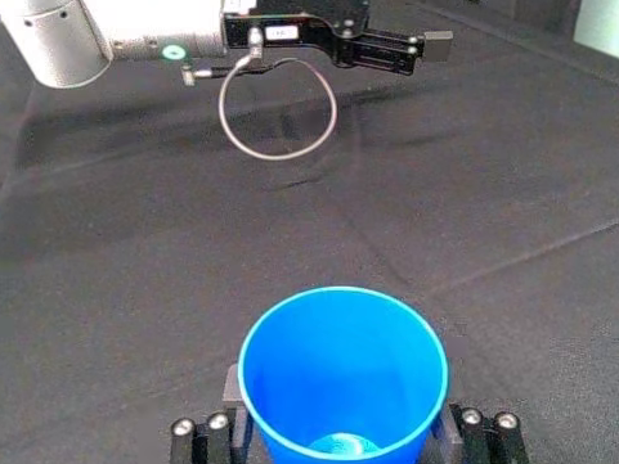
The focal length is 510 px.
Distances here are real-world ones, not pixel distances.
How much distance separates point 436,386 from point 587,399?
11.2 centimetres

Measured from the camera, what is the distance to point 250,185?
1.283 feet

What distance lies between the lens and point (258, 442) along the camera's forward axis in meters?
0.224

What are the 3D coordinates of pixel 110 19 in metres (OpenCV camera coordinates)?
(-0.129, -0.138, 0.323)

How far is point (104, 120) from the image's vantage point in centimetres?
51.3

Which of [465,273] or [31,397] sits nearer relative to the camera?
[31,397]

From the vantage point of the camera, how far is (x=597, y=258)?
0.294 metres

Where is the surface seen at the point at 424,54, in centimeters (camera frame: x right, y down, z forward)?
(7.4, -11.5, 32.5)

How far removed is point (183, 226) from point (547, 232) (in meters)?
0.242

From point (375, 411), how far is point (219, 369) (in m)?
0.097

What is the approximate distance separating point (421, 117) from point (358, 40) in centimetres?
15.0

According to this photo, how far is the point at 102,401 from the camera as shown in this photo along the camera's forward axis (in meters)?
0.251

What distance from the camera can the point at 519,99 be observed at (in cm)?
45.9

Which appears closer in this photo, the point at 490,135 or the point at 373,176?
the point at 373,176

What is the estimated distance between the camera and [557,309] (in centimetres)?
26.9

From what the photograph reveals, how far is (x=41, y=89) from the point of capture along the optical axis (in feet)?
1.964

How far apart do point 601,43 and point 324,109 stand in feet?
2.067

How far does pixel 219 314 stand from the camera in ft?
0.953

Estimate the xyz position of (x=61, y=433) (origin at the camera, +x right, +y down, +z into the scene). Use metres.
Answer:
(-0.118, 0.096, 0.239)

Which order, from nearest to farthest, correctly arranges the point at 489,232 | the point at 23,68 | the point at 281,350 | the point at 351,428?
1. the point at 281,350
2. the point at 351,428
3. the point at 489,232
4. the point at 23,68

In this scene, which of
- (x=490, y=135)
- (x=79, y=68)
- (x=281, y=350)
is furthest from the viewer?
(x=490, y=135)

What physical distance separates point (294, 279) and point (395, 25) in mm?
475

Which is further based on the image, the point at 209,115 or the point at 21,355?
the point at 209,115
